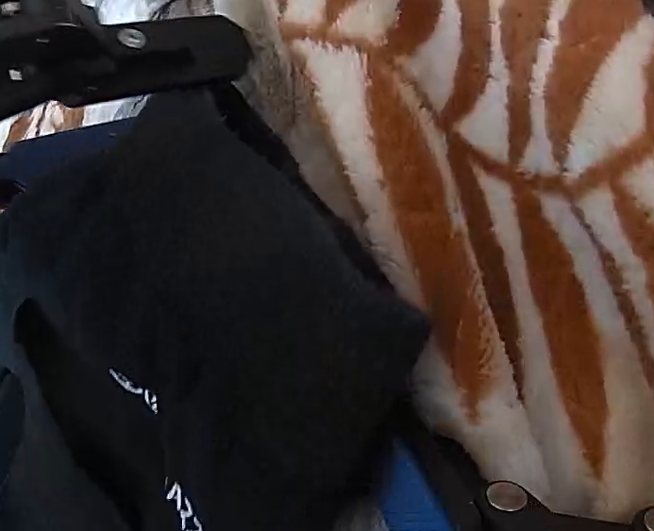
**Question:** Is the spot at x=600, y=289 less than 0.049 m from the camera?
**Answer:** No.

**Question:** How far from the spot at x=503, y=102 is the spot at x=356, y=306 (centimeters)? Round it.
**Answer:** Around 5 cm.

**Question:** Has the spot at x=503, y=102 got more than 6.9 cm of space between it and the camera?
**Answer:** Yes.

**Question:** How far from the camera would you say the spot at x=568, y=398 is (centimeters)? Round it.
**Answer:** Around 9 cm.

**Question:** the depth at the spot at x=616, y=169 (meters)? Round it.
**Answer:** Around 0.08 m.

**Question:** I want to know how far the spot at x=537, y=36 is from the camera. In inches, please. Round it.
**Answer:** Around 3 in.

